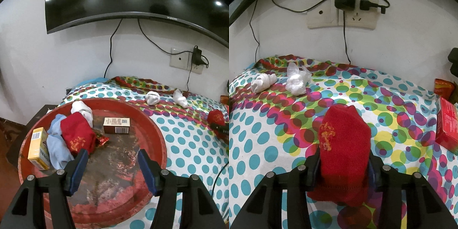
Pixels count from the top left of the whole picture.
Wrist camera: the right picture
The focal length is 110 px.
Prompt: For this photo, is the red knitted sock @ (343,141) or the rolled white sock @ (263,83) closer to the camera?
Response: The red knitted sock

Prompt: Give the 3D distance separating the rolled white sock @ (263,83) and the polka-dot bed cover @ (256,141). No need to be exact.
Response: About 15 cm

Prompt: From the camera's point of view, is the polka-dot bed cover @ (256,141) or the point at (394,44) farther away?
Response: The point at (394,44)

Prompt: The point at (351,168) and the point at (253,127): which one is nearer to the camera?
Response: The point at (351,168)

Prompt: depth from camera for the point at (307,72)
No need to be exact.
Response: About 21 cm

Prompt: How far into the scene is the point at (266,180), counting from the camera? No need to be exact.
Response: About 5 cm

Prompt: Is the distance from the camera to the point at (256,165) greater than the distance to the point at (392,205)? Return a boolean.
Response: True

